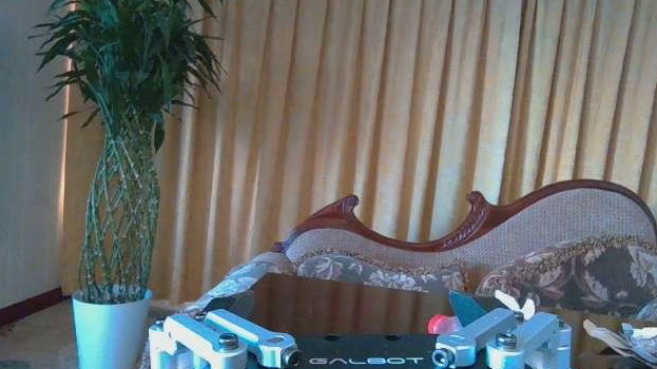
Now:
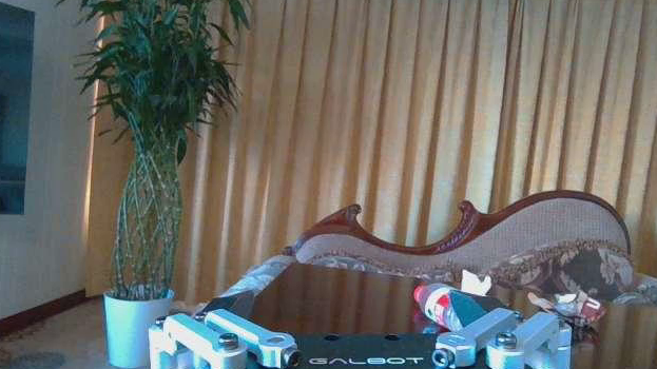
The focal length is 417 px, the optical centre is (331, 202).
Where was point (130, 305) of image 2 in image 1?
[101, 308]
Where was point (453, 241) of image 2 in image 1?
[462, 237]
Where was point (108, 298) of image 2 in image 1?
[76, 301]
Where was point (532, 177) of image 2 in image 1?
[546, 165]
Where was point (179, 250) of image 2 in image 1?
[162, 245]
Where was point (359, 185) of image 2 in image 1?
[356, 174]
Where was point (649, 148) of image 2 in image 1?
out of view
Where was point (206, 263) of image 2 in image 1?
[191, 258]
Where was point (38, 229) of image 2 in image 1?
[3, 223]
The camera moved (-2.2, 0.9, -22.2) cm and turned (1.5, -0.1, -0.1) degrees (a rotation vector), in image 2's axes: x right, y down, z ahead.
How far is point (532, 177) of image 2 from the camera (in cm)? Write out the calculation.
In image 1: (546, 165)
Lens distortion: small
Without the rotation = (546, 165) rotated by (-1.5, 0.1, 0.1) degrees = (547, 176)
Parallax in x = 547 − 532 = 15 px
Pixels from centre = 547 − 331 = 216 px
Depth = (focal length × move right − pixels from centre × move ahead) ÷ parallax = (417 × (-2.2) − 216 × (-22.2)) ÷ 15 = (-917.4 − (-4795.2)) ÷ 15 = 3877.8 ÷ 15 = 258.5 cm
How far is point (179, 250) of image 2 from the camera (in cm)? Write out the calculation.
In image 1: (162, 245)
Lens distortion: small
Without the rotation = (162, 245) rotated by (-1.5, 0.1, 0.1) degrees = (162, 256)
Parallax in x = 162 − 179 = -17 px
Pixels from centre = 162 − 331 = -169 px
Depth = (focal length × move right − pixels from centre × move ahead) ÷ parallax = (417 × (-2.2) − (-169) × (-22.2)) ÷ (-17) = (-917.4 − 3751.8) ÷ (-17) = -4669.2 ÷ (-17) = 274.7 cm
